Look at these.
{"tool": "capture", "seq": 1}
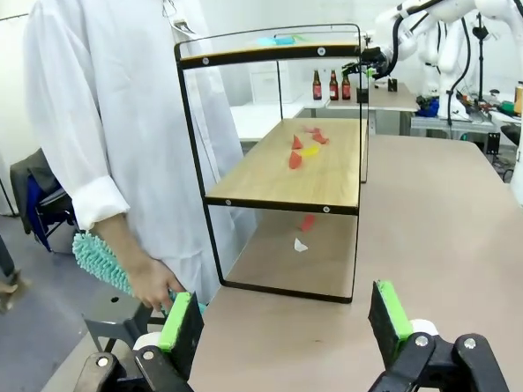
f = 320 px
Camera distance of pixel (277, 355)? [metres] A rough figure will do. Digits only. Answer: 0.37
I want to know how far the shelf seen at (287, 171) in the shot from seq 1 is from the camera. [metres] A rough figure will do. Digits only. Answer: 0.47
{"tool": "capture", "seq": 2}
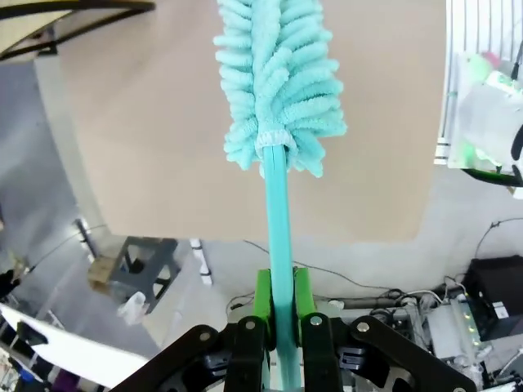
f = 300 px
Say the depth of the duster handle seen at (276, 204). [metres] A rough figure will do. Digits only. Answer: 0.12
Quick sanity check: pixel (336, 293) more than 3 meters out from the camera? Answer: no
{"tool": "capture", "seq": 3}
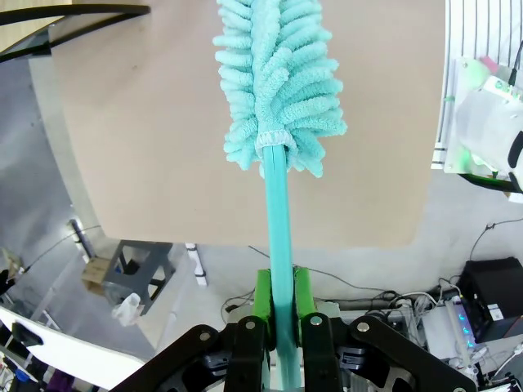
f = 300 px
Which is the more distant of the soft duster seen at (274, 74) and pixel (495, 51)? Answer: pixel (495, 51)
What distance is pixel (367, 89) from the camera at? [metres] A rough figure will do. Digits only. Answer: 0.35
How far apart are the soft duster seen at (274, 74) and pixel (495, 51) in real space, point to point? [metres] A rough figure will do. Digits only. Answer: 0.55
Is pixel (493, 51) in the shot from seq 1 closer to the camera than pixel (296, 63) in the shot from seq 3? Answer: no
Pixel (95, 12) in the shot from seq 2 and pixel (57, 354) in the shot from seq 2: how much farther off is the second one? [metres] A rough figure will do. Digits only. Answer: 0.96
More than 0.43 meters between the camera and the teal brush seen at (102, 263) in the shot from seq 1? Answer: yes
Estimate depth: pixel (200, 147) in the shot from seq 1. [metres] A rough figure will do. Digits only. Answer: 0.64
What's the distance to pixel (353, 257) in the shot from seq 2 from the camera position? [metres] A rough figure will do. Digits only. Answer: 1.63
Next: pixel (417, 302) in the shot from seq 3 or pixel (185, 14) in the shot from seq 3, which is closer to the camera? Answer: pixel (185, 14) in the shot from seq 3
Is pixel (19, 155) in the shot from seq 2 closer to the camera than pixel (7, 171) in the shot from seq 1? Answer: yes
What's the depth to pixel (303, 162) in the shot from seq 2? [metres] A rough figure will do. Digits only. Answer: 0.13
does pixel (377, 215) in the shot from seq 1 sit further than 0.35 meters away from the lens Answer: yes
